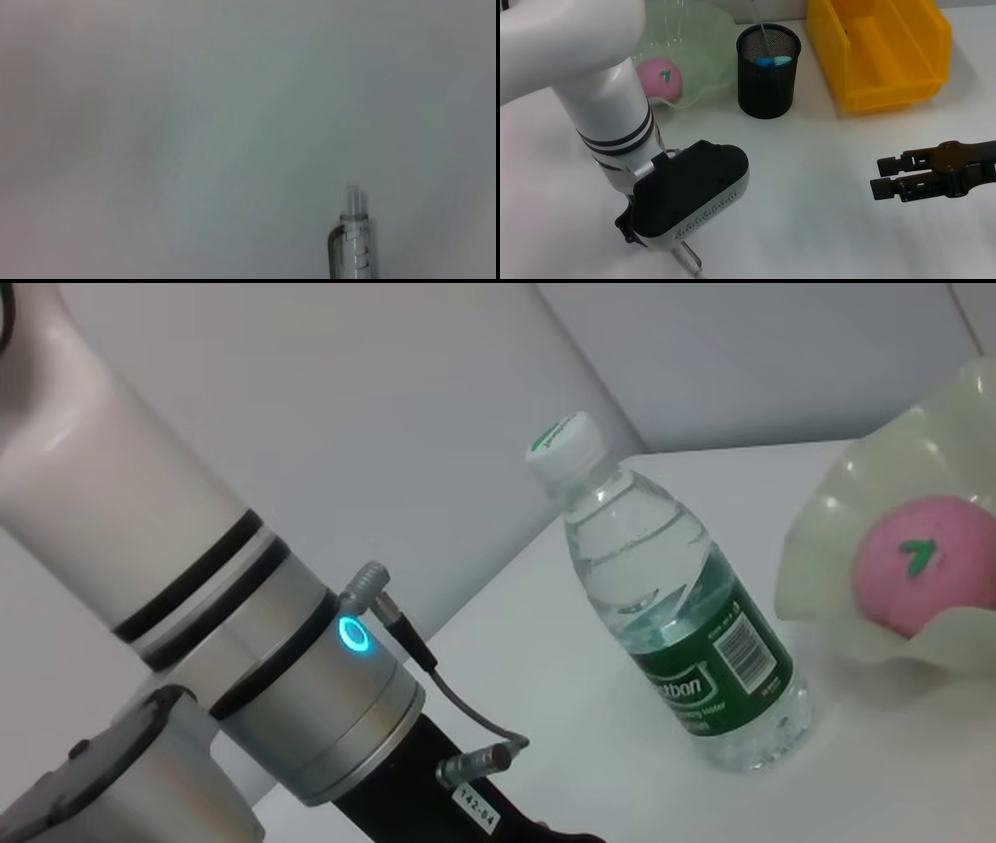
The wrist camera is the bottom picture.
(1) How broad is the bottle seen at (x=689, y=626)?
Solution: roughly 0.058 metres
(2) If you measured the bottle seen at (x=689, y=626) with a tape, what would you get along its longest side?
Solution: It's about 0.181 metres long.
